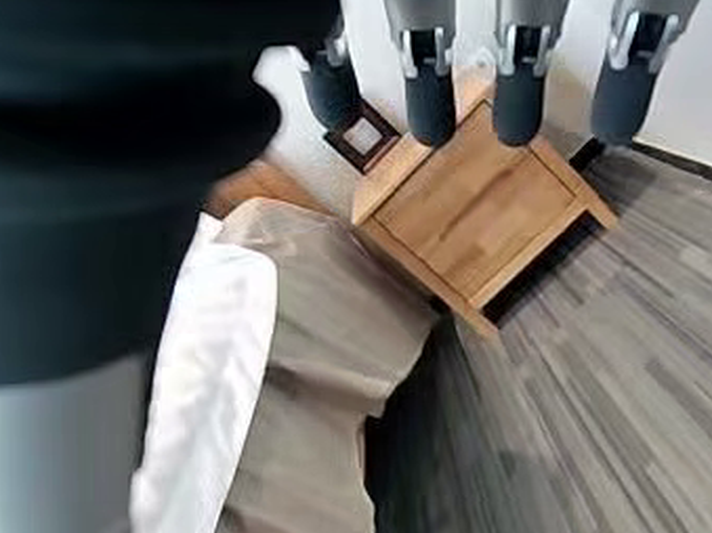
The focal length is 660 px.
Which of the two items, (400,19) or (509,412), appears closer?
(400,19)

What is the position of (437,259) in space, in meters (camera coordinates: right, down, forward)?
(0.167, -0.015, 1.330)

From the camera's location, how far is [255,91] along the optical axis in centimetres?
6.8

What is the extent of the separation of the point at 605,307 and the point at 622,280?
6.4 cm

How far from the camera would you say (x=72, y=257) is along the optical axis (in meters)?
0.06

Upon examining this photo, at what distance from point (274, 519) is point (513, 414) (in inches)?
24.36

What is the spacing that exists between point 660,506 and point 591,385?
0.894 ft

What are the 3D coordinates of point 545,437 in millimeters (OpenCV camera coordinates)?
(301, 272, 1043)

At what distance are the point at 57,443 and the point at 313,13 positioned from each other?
0.164ft

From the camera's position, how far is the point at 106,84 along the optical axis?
2.22 inches

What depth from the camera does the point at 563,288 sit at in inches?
51.04

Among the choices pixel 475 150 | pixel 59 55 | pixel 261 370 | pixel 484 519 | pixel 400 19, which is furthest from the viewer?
pixel 475 150

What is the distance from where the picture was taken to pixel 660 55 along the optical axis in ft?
0.43

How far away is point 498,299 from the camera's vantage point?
149.0cm

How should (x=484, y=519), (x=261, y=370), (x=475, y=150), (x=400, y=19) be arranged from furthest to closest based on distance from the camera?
1. (x=475, y=150)
2. (x=484, y=519)
3. (x=261, y=370)
4. (x=400, y=19)

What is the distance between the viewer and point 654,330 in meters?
0.99

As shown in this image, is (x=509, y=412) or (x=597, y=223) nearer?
(x=509, y=412)

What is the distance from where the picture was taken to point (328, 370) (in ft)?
2.87

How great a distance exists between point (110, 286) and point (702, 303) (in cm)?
103.8

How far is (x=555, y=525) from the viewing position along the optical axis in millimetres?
904

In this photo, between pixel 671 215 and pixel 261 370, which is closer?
pixel 261 370

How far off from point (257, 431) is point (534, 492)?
0.47m

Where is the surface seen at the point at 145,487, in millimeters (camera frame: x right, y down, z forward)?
(-162, 173, 557)
